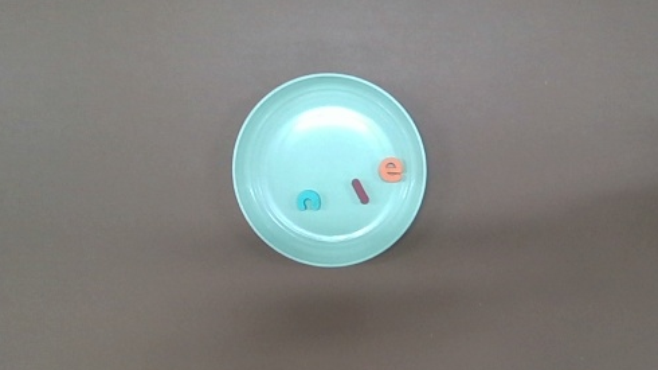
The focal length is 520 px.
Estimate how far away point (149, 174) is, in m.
0.554
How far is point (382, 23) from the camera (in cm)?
53.3
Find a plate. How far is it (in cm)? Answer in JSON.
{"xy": [328, 164], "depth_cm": 54.8}
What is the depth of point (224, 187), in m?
0.557
